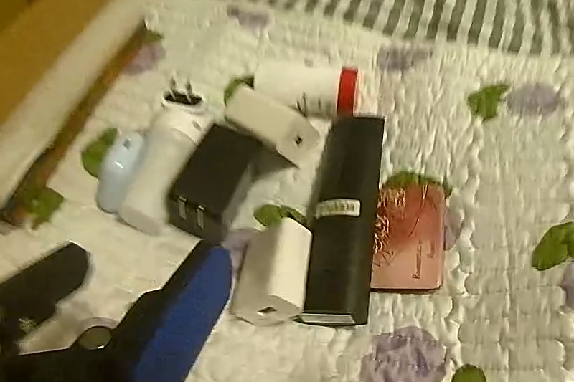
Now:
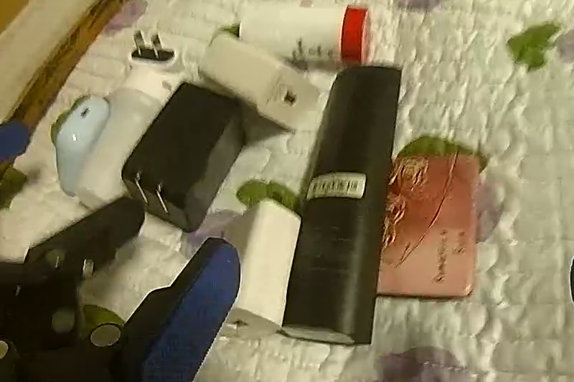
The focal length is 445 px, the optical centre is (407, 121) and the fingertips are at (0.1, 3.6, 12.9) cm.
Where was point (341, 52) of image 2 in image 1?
[337, 105]
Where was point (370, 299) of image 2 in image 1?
[366, 292]
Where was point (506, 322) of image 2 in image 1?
[468, 307]
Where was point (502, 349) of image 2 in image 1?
[465, 326]
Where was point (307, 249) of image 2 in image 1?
[317, 255]
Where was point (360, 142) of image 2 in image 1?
[356, 174]
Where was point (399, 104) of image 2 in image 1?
[382, 147]
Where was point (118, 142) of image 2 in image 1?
[159, 171]
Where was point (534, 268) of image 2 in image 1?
[487, 268]
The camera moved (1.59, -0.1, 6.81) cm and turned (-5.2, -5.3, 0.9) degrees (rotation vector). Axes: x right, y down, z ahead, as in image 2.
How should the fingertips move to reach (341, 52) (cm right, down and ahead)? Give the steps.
Same point in image 1: (337, 105)
Lens distortion: small
Corrected for the turn = (337, 105) rotated by (5.2, 5.3, -0.9) degrees = (378, 65)
Shift in x = 378 - 341 = 37 px
Pixels from centre = 378 - 407 = -29 px
Depth = (focal length × move right - pixels from centre × move ahead) / shift = (445 × 1.59 - (-29) × 6.81) / 37 = (707.55 - (-197.49)) / 37 = 905.04 / 37 = 24.5 cm
Right of the camera = (x - centre x) × depth / focal length = (341 - 407) × 24.5 / 445 = -3.6 cm
Down from the camera = (y - centre y) × depth / focal length = (52 - 121) × 24.5 / 445 = -3.8 cm
From the fingertips = (right, down, depth) - fingertips = (-3.6, -3.8, 24.5) - (0.1, 3.6, 12.9) = (-3.7, -7.4, 11.6) cm
Is that point where the fingertips would close? no
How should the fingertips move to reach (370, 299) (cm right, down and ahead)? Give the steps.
Same point in image 1: (366, 292)
Lens distortion: small
Corrected for the turn = (366, 292) rotated by (5.2, 5.3, -0.9) degrees = (410, 247)
Shift in y = 247 - 299 = -52 px
Pixels from centre = 247 - 121 = 126 px
Depth = (focal length × move down - pixels from centre × move ahead) / shift = (445 × (-0.1) - 126 × 6.81) / (-52) = (-44.5 - 858.06) / (-52) = -902.56 / (-52) = 17.4 cm
Right of the camera ≈ -1.5 cm
Down from the camera ≈ 7.4 cm
From the fingertips = (right, down, depth) - fingertips = (-1.5, 7.4, 17.4) - (0.1, 3.6, 12.9) = (-1.6, 3.8, 4.5) cm
Is that point where the fingertips would close? no
